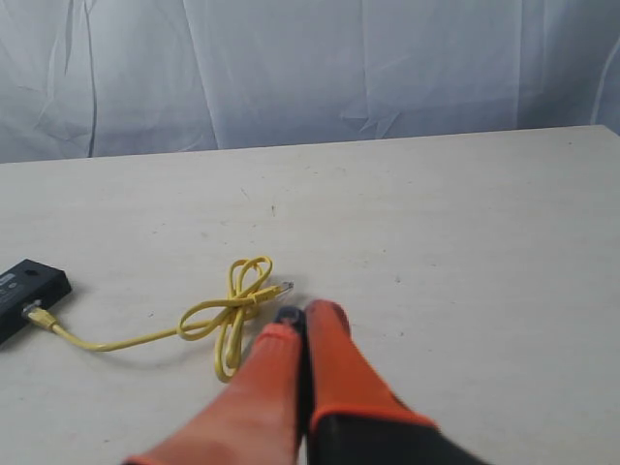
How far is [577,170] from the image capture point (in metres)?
0.571

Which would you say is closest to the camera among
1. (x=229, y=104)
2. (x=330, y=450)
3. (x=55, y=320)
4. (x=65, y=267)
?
(x=330, y=450)

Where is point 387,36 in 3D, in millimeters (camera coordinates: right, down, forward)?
(117, -261, 708)

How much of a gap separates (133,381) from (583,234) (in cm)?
42.1

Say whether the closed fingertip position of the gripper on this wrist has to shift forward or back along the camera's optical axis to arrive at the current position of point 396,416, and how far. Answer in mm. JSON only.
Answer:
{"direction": "back", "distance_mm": 48}

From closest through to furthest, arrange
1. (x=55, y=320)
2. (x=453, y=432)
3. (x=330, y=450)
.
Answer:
(x=330, y=450) → (x=453, y=432) → (x=55, y=320)

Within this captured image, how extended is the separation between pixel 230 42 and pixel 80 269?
0.419m

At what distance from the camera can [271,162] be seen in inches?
26.27

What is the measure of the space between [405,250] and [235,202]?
0.217 meters

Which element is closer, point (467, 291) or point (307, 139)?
point (467, 291)

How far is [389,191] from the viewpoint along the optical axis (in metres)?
0.567

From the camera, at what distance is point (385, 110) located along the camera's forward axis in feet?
2.516

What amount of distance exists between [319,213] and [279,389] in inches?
18.07

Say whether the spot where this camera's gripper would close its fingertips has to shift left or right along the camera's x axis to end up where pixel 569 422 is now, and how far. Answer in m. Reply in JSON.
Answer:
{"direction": "right", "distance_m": 0.163}

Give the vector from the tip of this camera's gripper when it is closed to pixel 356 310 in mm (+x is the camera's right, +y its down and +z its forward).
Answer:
(41, 50, 279)

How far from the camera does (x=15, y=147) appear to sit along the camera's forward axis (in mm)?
864

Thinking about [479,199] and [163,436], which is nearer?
[163,436]

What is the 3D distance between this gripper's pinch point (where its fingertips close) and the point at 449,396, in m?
0.242

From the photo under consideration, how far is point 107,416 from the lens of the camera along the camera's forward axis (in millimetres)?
327

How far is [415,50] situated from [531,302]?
1.485 feet

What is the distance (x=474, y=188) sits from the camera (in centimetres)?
55.7

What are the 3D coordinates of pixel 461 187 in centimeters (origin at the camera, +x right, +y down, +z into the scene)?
(17.9, -3.0, 56.2)

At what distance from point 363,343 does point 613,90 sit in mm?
625

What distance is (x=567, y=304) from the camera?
0.387 metres

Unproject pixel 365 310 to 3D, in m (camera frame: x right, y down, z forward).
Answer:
(0.048, 0.081, 0.398)

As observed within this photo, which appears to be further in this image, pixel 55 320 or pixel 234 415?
pixel 55 320

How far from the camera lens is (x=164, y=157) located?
28.20 inches
